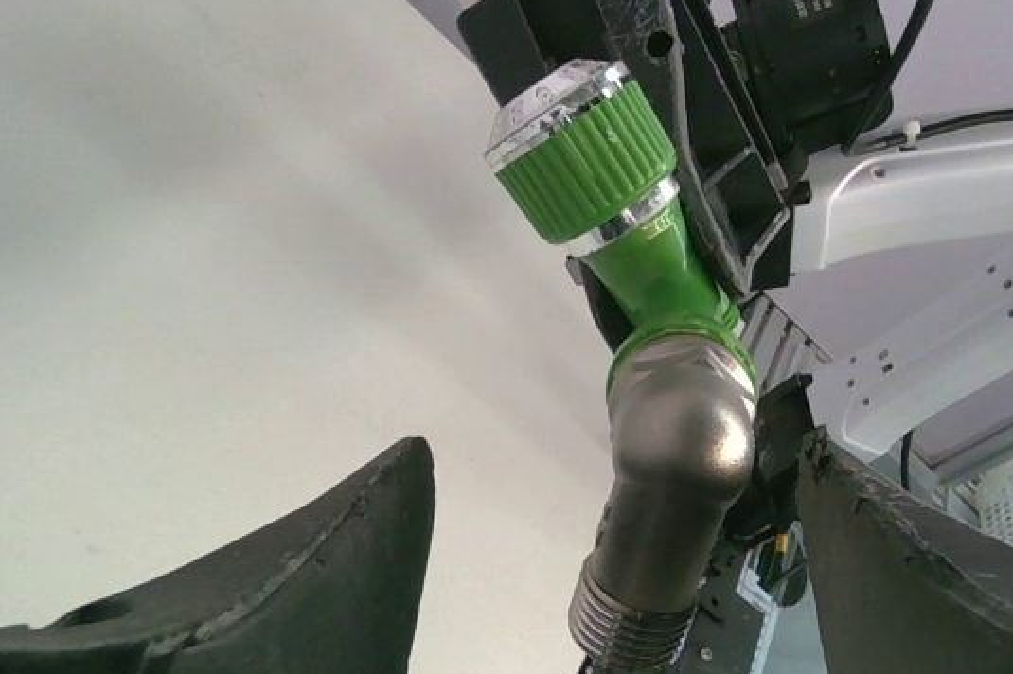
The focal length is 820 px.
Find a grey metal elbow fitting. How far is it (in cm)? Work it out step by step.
Pixel: (678, 389)
Edge pixels: (637, 669), (697, 336)
Apparent size = √((697 - 637)² + (669 - 336)²) = 338 px
Actual size ≈ 5.8 cm
Distance from the camera = focal length × actual size / apparent size = 820 × 5.8 / 338 = 14.1 cm
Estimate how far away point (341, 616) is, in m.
0.097
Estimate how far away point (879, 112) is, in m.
0.338
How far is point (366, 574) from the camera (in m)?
0.107
